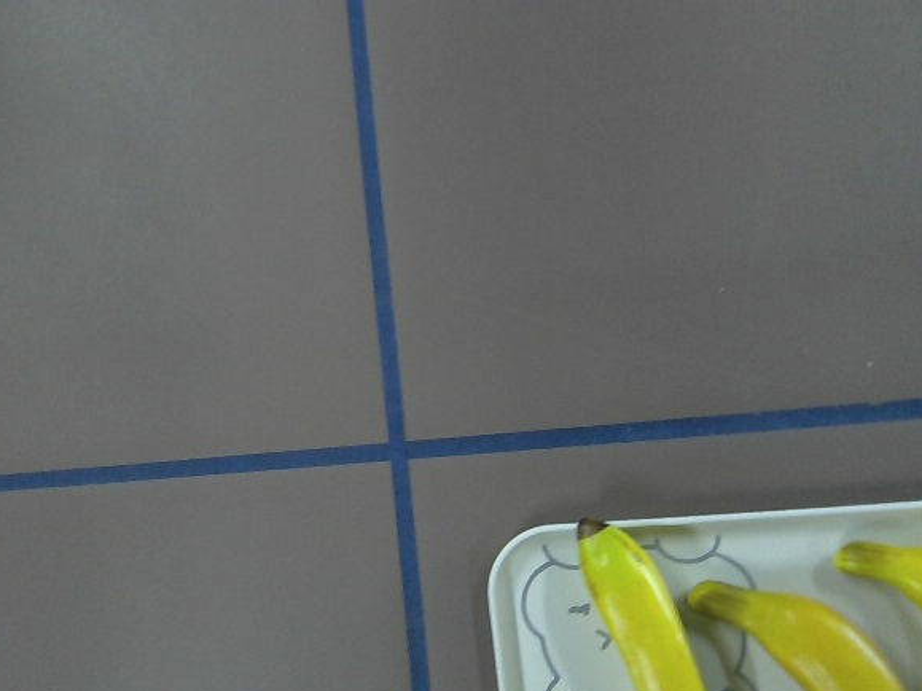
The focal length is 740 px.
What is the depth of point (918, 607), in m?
0.333
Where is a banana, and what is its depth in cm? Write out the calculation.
Position in the image: (626, 585)
Edges: (621, 653), (683, 629)
Span in the image = sqrt((683 - 621)^2 + (653 - 629)^2) = 66 px
Actual span ≈ 3.0 cm
Distance from the camera = focal length * actual span / span in the image = 740 * 3.0 / 66 = 33.6 cm
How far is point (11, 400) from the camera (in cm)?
44.3
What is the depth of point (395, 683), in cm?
39.1
